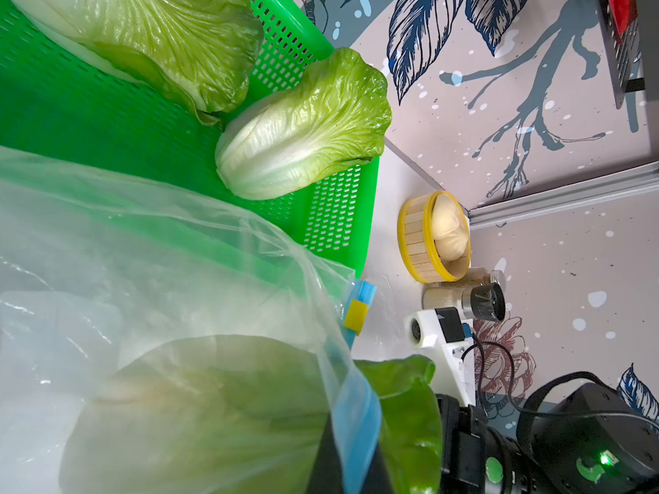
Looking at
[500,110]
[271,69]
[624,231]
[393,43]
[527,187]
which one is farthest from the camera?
[527,187]

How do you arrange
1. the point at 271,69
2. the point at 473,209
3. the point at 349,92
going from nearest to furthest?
the point at 349,92
the point at 271,69
the point at 473,209

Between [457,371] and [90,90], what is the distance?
0.390 m

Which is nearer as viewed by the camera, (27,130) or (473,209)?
(27,130)

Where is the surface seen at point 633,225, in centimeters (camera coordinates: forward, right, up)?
(58.8, 62.8, 4.2)

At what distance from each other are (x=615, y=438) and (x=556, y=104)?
54.1cm

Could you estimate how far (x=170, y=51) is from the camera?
0.236 m

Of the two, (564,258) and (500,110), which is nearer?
(500,110)

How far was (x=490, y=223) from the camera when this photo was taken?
81.9cm

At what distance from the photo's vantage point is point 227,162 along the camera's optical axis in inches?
11.57

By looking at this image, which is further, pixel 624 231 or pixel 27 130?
pixel 624 231

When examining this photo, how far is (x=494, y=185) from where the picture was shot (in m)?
0.755

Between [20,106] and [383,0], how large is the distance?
0.411 m

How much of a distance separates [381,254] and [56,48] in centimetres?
43.3

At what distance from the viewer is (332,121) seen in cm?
28.8

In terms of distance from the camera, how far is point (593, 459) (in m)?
0.193

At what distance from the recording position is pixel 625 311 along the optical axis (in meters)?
0.563

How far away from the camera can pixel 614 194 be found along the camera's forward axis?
618mm

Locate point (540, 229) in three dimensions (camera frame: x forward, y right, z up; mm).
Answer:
(719, 524, 41)

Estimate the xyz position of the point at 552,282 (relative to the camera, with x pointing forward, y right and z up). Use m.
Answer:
(0.671, 0.516, -0.077)

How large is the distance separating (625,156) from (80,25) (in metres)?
0.893

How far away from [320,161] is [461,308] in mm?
366

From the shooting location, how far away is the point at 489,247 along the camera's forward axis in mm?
807
